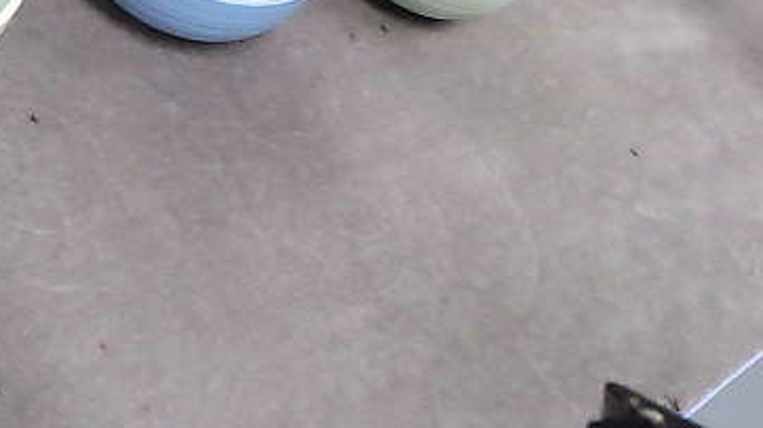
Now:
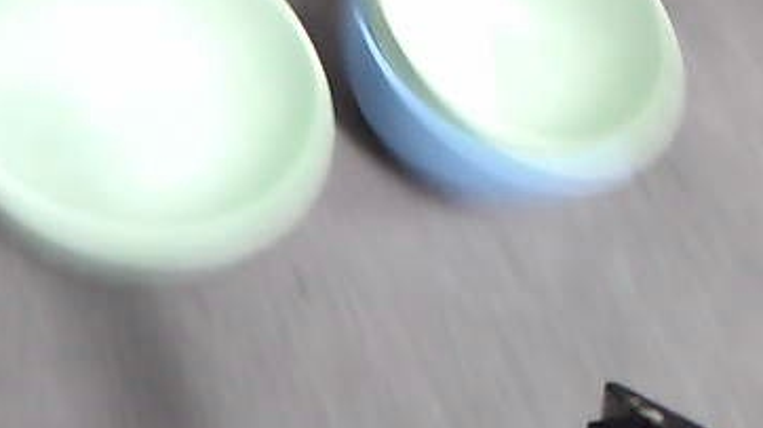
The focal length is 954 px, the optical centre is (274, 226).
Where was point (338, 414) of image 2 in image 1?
[71, 215]
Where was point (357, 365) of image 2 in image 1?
[89, 177]
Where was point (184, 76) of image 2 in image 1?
out of view
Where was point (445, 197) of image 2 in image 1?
[171, 44]
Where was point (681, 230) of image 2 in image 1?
[386, 65]
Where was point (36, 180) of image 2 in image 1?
out of view
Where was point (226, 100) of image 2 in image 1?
out of view
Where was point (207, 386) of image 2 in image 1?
out of view
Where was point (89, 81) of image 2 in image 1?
out of view
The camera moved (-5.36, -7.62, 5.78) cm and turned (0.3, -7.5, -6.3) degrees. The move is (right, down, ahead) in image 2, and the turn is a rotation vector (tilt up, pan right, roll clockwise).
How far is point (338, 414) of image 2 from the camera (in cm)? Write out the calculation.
Same point in image 1: (71, 215)
Lens distortion: small
Without the rotation = (71, 215) rotated by (-0.3, 7.5, 6.3) degrees = (201, 205)
Shift in y = 205 − 414 = -209 px
Pixels from centre = 205 − 226 = -21 px
Depth = (focal length × move down − pixels from centre × move ahead) ÷ shift = (954 × (-7.62) − (-21) × 5.78) ÷ (-209) = (-7269.48 − (-121.38)) ÷ (-209) = -7148.1 ÷ (-209) = 34.2 cm
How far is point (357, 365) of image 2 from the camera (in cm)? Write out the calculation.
Same point in image 1: (89, 177)
Lens distortion: small
Without the rotation = (89, 177) rotated by (-0.3, 7.5, 6.3) degrees = (222, 170)
Shift in y = 170 − 365 = -195 px
Pixels from centre = 170 − 226 = -56 px
Depth = (focal length × move down − pixels from centre × move ahead) ÷ shift = (954 × (-7.62) − (-56) × 5.78) ÷ (-195) = (-7269.48 − (-323.68)) ÷ (-195) = -6945.8 ÷ (-195) = 35.6 cm
